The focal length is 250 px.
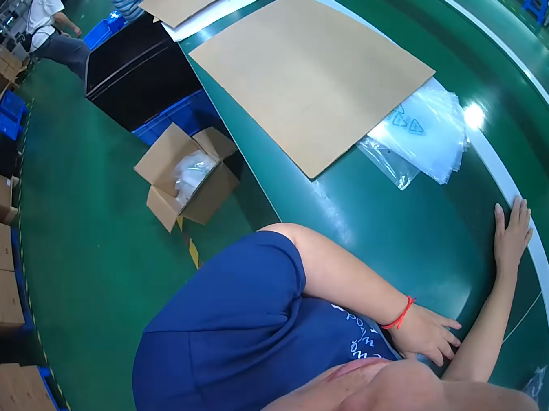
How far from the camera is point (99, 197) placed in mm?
1303

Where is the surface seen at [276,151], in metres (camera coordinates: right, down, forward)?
(0.004, -0.095, 0.438)

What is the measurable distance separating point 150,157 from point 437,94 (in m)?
1.048

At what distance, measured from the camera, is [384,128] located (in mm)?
412

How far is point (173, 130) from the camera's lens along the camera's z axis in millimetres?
989

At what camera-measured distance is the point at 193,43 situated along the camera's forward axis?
22.11 inches

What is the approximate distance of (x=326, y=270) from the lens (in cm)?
31.1

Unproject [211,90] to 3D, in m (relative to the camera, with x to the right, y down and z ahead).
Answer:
(-0.140, -0.256, 0.506)

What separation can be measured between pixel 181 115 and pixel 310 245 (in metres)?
1.083

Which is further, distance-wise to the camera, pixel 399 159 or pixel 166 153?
pixel 166 153

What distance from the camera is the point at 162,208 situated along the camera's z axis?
998 millimetres

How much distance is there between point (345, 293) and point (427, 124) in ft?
1.127

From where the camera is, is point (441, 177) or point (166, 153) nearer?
point (441, 177)

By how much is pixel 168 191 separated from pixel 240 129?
2.665 ft

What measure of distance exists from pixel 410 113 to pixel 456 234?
241 mm

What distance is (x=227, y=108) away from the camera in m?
0.482

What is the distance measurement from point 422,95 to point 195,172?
1.024m

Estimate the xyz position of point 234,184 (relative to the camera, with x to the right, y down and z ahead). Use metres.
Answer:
(-0.185, -0.094, 1.150)

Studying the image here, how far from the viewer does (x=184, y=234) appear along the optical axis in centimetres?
122.8

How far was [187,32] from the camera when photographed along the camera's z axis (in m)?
0.578
